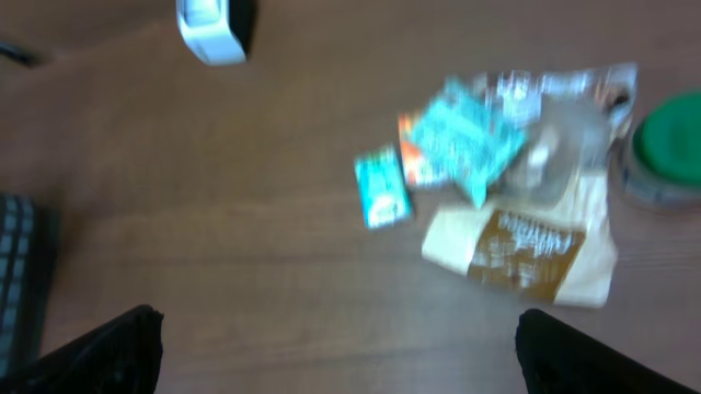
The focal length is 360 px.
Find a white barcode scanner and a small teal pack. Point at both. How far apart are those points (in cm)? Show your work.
White barcode scanner: at (215, 21), depth ≈ 48.9 cm
Small teal pack: at (378, 171), depth ≈ 38.3 cm
Difference in the image plane ≈ 30.6 cm
Depth difference = 48.9 - 38.3 = 10.6 cm
Distance = √(difference in the image plane² + depth difference²) = √(30.6² + 10.6²) = 32.4 cm
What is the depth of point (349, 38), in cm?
47.4
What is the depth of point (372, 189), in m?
0.382
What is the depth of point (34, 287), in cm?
57.7
